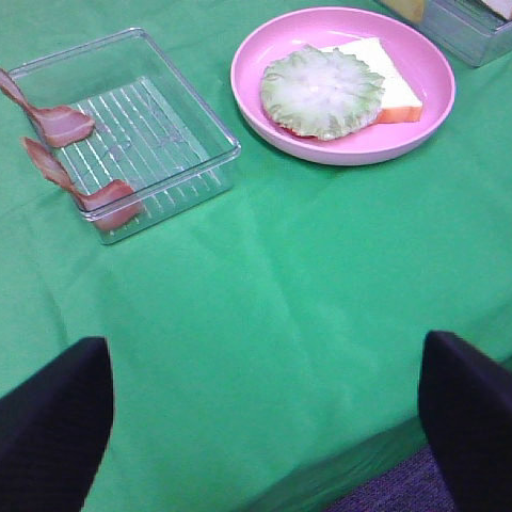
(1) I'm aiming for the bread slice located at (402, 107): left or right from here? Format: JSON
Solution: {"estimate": "right"}
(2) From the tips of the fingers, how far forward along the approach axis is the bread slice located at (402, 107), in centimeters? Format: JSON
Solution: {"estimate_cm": 39.1}
